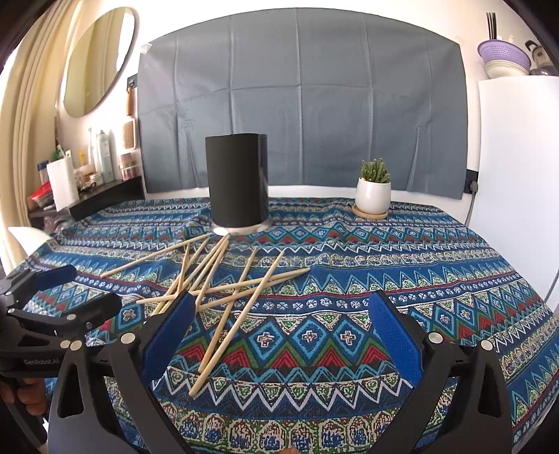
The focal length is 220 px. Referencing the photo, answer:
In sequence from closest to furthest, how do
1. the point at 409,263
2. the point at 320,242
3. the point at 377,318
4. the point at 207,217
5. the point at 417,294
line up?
1. the point at 377,318
2. the point at 417,294
3. the point at 409,263
4. the point at 320,242
5. the point at 207,217

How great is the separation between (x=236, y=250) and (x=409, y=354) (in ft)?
0.878

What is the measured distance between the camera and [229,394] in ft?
0.379

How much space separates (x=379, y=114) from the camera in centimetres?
51.0

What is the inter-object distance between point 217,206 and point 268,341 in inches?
9.70

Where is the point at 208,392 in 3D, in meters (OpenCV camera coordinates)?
(-0.050, 0.114, 0.115)

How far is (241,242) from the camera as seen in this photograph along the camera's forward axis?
33.0 centimetres

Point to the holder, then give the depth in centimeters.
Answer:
[238,182], 32.5 centimeters

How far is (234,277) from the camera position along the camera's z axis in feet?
0.817

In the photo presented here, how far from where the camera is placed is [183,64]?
1.624 ft

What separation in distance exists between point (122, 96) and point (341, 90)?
31.46 inches

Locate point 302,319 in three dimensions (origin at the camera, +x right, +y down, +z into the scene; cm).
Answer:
(2.1, 8.0, 18.6)

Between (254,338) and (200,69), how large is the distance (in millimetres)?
732

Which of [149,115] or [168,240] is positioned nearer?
[168,240]

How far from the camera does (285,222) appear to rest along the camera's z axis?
0.399 metres

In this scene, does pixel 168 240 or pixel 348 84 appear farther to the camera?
pixel 348 84

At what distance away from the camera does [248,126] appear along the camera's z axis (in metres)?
0.574

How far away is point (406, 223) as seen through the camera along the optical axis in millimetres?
387
